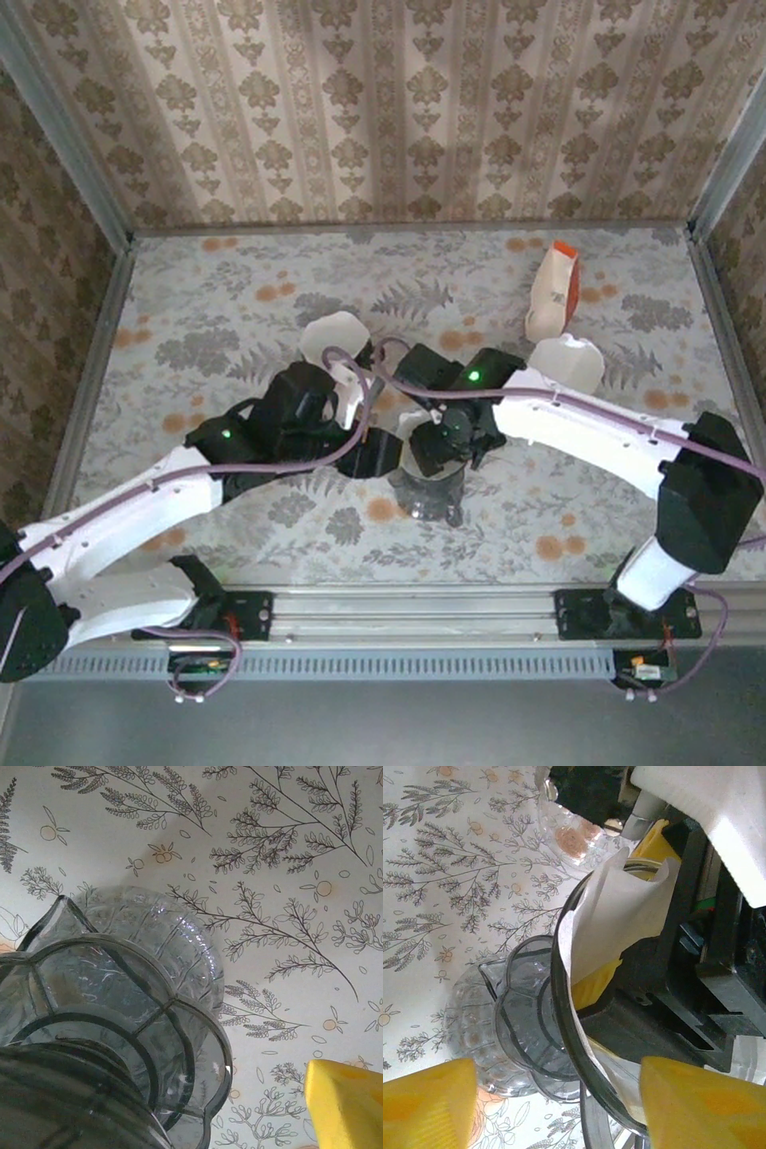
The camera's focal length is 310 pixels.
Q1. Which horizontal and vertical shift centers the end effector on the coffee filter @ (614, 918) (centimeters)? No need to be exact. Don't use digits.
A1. Right two centimetres, up three centimetres

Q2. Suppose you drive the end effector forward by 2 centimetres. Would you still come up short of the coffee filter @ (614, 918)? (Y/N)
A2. Y

